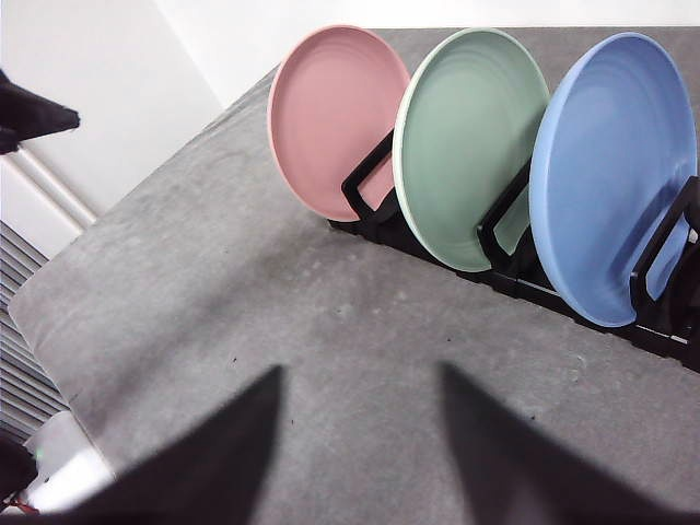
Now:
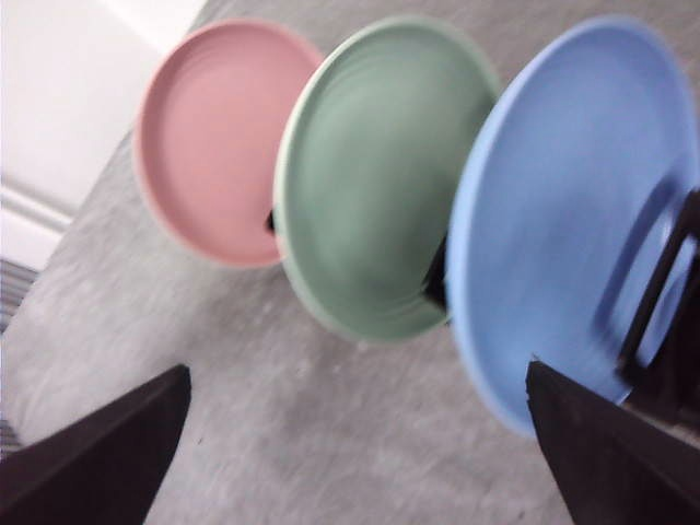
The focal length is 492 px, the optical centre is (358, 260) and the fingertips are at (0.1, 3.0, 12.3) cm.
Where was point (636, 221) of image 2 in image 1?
[647, 207]
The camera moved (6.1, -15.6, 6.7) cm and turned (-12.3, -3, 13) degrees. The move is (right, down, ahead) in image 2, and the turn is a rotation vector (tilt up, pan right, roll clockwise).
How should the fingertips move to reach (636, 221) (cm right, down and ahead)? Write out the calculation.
In image 1: (647, 207)
Lens distortion: small
Without the rotation = (647, 207) rotated by (12.3, 3, -13) degrees = (669, 18)
Shift in y = 18 - 221 = -203 px
Pixels from centre = 18 - 260 = -242 px
Depth = (focal length * move down - pixels from centre * move ahead) / shift = (492 * (-15.6) - (-242) * 6.7) / (-203) = (-7675.2 - (-1621.4)) / (-203) = -6053.8 / (-203) = 29.8 cm
Right of the camera ≈ 16.6 cm
Down from the camera ≈ -2.4 cm
From the fingertips = (right, down, depth) - fingertips = (16.6, -2.4, 29.8) - (0.1, 3.0, 12.3) = (16.5, -5.4, 17.5) cm
Would closing now pinch that exact spot? no
